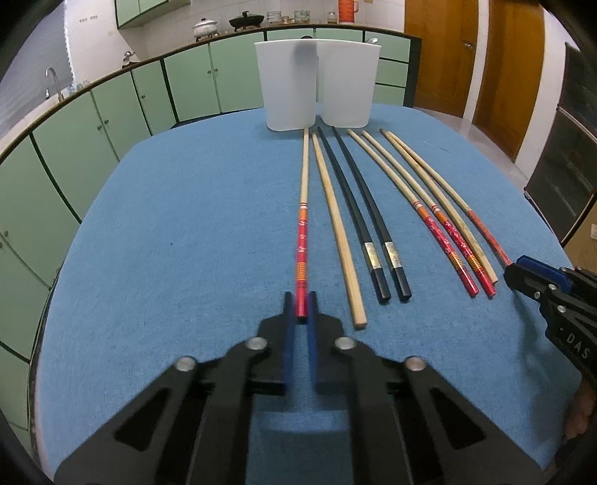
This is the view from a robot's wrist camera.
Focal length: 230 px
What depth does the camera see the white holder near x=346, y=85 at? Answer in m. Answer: 0.228 m.
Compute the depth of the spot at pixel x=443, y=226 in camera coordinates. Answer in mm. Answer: 158 mm.
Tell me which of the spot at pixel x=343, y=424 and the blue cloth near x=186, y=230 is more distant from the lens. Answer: The blue cloth near x=186, y=230.
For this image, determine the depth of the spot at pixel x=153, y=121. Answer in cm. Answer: 141.1 cm.
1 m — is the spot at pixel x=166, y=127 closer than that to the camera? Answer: No.
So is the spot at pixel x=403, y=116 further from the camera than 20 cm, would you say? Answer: Yes.
